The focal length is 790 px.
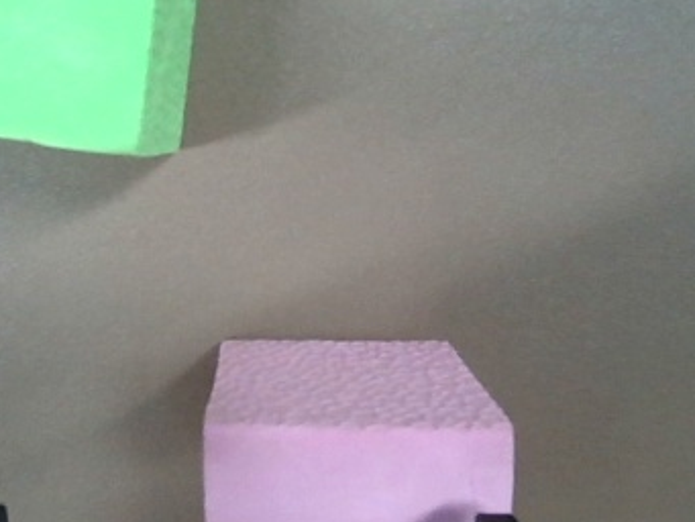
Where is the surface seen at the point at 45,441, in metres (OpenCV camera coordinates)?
(-0.080, 0.048, 0.203)

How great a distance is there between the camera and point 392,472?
0.492ft

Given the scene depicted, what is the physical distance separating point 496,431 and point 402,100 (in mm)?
86

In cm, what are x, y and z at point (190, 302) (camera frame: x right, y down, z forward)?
(-4.0, 1.1, 20.1)

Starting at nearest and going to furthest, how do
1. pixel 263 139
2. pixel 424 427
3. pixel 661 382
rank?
pixel 424 427 < pixel 263 139 < pixel 661 382

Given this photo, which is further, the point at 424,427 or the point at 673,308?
the point at 673,308

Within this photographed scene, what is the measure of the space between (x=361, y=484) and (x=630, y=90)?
12.1 centimetres

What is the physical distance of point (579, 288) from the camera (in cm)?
21.0

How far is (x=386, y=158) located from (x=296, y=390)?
0.065 m

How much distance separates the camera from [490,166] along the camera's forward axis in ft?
0.663

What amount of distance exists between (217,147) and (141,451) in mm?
82

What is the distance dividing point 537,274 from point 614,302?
0.87 inches

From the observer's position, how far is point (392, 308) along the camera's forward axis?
20.6 centimetres

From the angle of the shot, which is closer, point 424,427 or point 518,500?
point 424,427

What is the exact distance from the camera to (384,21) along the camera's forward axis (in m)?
0.194

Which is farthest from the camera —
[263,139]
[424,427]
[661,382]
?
[661,382]

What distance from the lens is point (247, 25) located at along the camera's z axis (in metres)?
0.191

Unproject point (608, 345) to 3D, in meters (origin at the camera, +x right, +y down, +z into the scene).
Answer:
(0.068, 0.022, 0.213)

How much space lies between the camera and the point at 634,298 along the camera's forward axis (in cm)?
21.2

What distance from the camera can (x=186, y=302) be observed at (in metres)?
0.201

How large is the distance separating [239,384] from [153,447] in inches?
2.05

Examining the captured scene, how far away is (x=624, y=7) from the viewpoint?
199 millimetres
